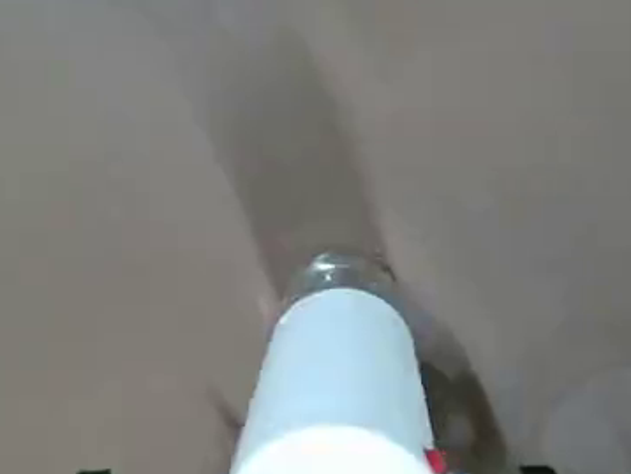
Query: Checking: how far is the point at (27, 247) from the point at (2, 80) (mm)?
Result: ~81 mm
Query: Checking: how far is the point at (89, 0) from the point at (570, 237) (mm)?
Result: ~255 mm
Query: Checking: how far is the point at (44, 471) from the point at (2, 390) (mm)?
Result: ~50 mm
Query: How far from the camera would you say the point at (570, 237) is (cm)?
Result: ~33.0 cm
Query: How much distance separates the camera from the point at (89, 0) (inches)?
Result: ~12.6 in
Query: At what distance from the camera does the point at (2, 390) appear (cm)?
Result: ~36.7 cm
